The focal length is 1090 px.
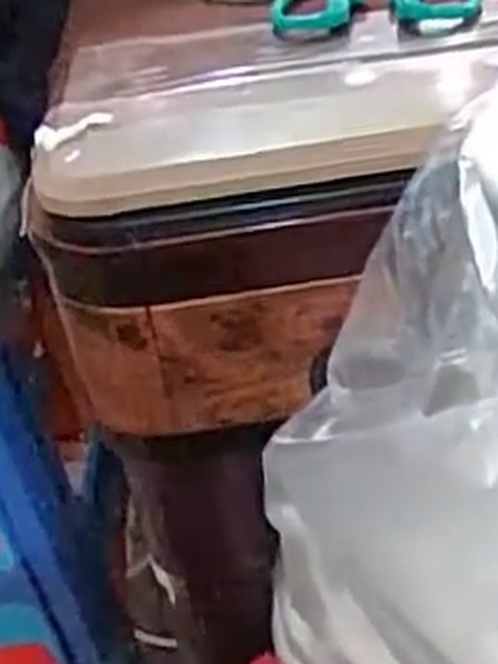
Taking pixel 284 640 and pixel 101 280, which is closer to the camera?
pixel 101 280

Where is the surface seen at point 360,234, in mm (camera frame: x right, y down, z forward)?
(43, -37, 415)

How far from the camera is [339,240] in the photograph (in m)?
0.416

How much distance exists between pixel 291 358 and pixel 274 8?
17.7cm

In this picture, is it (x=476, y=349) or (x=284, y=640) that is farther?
(x=284, y=640)

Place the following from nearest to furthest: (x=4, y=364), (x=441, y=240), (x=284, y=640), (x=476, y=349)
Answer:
(x=476, y=349), (x=441, y=240), (x=284, y=640), (x=4, y=364)

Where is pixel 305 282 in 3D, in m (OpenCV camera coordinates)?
(0.022, -0.019, 0.426)

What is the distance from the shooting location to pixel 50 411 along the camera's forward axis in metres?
0.918

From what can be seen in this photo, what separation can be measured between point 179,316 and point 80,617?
644mm

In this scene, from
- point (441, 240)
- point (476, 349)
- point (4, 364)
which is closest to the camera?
point (476, 349)

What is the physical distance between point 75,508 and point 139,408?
1.741 ft

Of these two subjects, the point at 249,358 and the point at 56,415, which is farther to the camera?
the point at 56,415

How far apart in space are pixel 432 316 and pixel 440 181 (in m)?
0.055

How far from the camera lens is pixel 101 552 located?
0.996m

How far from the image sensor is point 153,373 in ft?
1.484

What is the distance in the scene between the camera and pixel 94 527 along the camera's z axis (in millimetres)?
988

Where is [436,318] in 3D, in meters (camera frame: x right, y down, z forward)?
(0.064, -0.005, 0.369)

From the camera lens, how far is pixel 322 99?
1.482 ft

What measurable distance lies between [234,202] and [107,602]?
678 mm

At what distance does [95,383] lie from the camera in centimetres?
46.3

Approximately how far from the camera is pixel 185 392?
457mm

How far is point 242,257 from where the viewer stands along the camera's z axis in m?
0.419

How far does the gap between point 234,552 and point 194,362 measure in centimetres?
58.8
